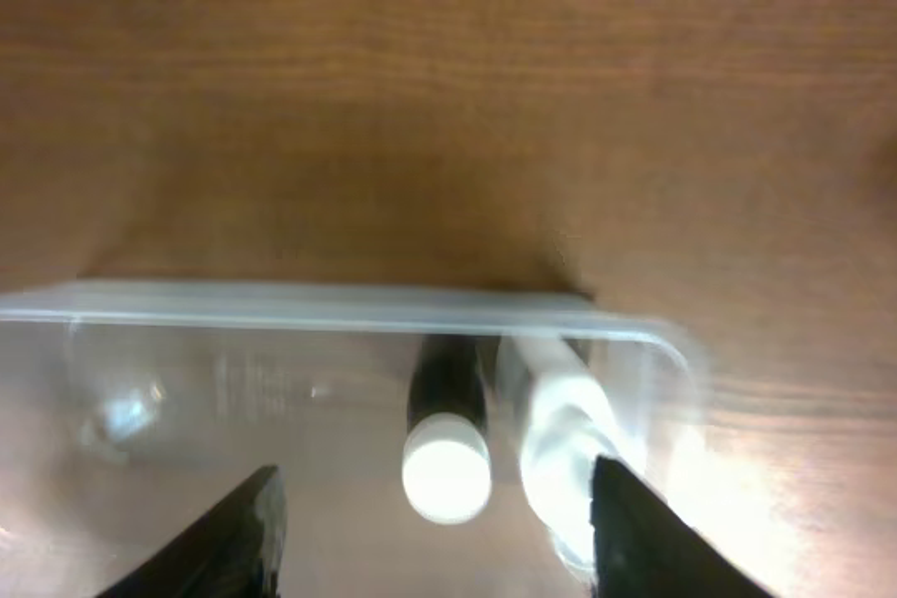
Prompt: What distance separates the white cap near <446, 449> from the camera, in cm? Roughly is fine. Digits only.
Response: 18

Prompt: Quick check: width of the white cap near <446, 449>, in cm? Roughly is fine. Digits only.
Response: 3

